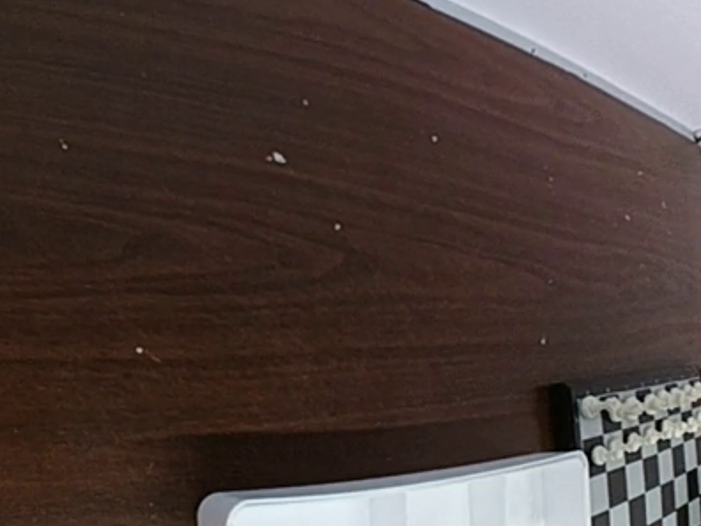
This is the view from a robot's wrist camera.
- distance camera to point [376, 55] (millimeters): 426
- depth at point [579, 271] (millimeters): 508
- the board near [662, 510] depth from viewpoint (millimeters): 477
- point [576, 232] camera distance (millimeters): 519
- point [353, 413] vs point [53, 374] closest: point [53, 374]
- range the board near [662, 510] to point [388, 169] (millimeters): 408
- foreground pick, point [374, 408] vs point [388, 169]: point [374, 408]
